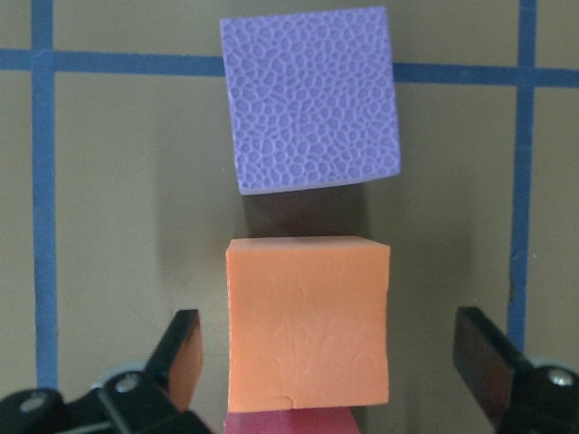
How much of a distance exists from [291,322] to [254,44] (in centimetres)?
9.9

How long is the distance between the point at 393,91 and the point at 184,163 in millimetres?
107

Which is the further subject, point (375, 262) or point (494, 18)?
point (494, 18)

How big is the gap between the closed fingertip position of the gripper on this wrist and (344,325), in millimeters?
7

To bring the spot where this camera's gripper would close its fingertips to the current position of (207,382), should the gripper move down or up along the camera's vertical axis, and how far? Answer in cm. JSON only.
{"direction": "down", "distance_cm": 4.5}

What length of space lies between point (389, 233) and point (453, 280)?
0.043 metres

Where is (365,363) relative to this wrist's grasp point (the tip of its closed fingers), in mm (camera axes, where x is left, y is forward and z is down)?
(-14, -1, 16)

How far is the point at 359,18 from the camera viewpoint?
149 mm

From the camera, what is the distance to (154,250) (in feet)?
0.678

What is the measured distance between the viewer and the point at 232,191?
209 mm

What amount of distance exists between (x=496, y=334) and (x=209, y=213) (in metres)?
0.137

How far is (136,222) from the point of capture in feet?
0.673

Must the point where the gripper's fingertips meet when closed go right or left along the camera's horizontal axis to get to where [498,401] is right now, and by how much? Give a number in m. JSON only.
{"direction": "right", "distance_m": 0.040}

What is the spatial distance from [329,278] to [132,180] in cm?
11.2

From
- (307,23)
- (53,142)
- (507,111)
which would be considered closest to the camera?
(307,23)

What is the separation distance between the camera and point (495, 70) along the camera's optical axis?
0.219 m

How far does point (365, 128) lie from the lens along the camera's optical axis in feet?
0.496

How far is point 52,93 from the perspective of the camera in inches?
7.85

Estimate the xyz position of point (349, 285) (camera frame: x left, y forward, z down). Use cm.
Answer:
(-1.9, 15.6, 2.6)

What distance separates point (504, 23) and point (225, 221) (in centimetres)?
17.7

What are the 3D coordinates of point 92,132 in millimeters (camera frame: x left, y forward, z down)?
(98, 202, -40)

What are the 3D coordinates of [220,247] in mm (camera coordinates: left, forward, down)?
(38, 210, 16)

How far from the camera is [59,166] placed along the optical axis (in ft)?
0.659

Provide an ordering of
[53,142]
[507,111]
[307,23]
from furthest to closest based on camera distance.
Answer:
1. [507,111]
2. [53,142]
3. [307,23]

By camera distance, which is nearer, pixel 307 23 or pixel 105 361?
pixel 307 23

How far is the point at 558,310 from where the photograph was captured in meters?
0.227

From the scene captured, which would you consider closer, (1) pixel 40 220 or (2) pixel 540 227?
(1) pixel 40 220
